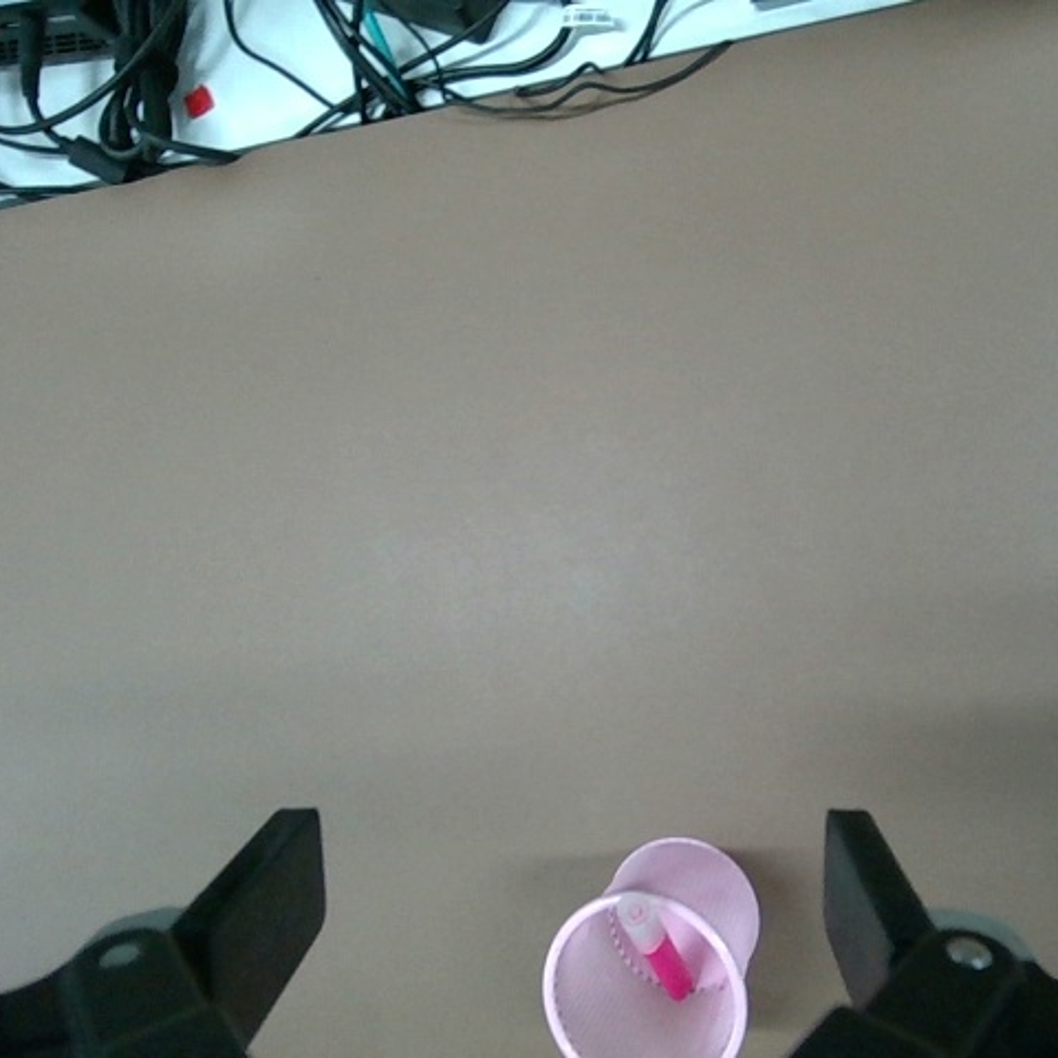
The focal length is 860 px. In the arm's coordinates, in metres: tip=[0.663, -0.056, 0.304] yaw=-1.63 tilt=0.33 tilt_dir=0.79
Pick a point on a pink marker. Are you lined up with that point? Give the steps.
Pink marker: at (671, 964)
Where the gripper would land: (756, 723)
Gap right in the image: about -0.042 m
Gap up in the image: about -0.115 m
Image right, in the arm's axes = (cos(yaw), sin(yaw)) = (cos(-1.63), sin(-1.63)) = (-0.059, -0.998)
Image up, in the arm's axes = (-sin(yaw), cos(yaw)) = (0.998, -0.059)
Move = gap right * image right + gap up * image up = -0.042 * (-0.059, -0.998) + (-0.115) * (0.998, -0.059) = (-0.112, 0.049) m
Target = tip + move = (0.663, -0.056) + (-0.112, 0.049) = (0.551, -0.007) m
Length of the move = sqrt((-0.112)^2 + 0.049^2) = 0.122 m
Lined up (within 0.02 m)? 0.122 >= 0.02, so no
